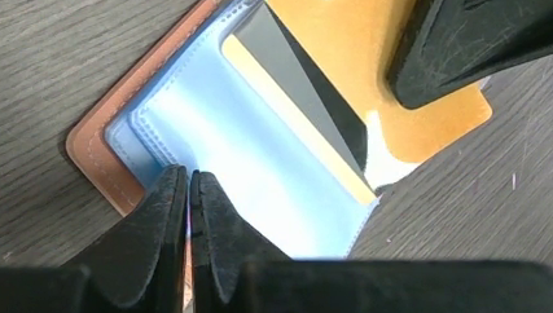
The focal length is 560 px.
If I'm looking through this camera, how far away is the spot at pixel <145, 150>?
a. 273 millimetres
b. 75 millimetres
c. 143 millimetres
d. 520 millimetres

c.

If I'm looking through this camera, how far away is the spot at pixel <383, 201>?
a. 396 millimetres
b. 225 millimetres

b.

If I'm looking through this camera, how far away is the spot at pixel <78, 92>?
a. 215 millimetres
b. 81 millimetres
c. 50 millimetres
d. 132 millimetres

d.

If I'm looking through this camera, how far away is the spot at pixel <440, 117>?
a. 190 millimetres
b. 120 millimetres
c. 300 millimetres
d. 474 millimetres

a.

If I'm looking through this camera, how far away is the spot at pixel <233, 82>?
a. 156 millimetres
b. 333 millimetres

a.

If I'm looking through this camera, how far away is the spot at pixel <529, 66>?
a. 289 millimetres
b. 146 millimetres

a.

